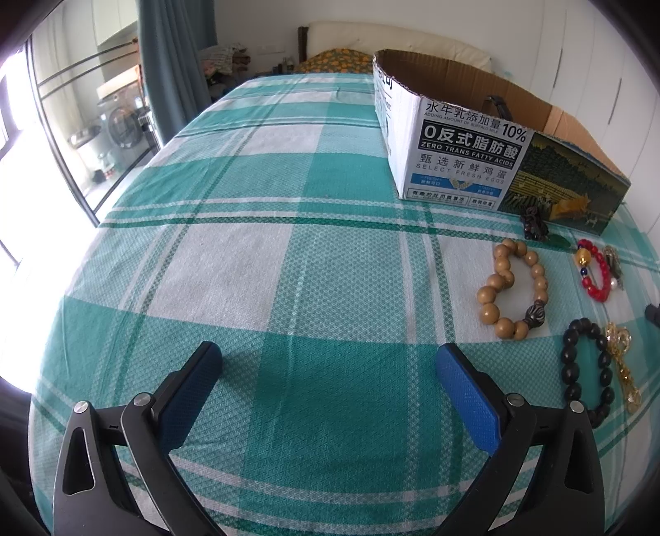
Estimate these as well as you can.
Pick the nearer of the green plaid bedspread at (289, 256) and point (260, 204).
Weighing the green plaid bedspread at (289, 256) against point (260, 204) for camera distance, the nearer is the green plaid bedspread at (289, 256).

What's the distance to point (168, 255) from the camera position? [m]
The depth of point (168, 255) is 0.147 m.

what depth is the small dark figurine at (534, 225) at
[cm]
Seen from the camera, the small dark figurine at (534, 225) lies at a depth of 15.6 cm.

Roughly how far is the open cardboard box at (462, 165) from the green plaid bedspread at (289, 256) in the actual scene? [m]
Measured point to point, the open cardboard box at (462, 165) and the green plaid bedspread at (289, 256) are 0.131 m apart.

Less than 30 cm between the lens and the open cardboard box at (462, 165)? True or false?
True.

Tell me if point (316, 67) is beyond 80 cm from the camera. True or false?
True.

